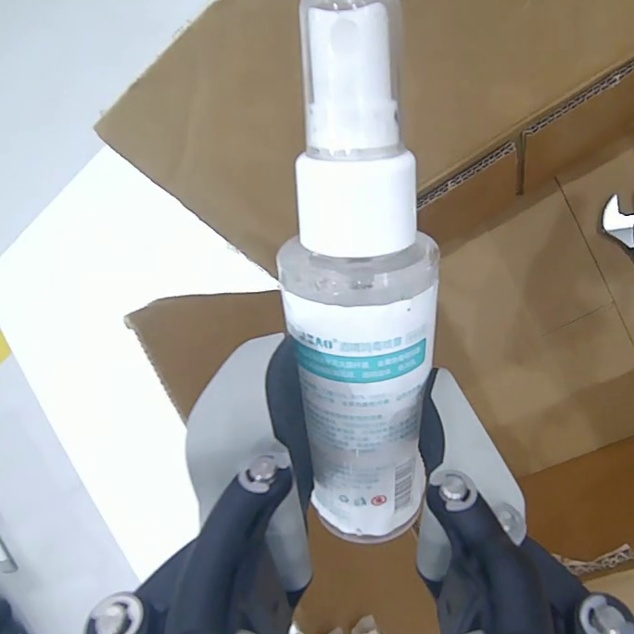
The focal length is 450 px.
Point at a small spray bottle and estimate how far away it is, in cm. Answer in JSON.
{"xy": [358, 275], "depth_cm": 9.8}
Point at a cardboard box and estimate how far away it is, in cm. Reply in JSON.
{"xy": [597, 41], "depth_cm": 18.3}
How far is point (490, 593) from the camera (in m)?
0.074
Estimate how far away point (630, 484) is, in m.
0.306
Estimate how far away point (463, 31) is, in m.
0.172
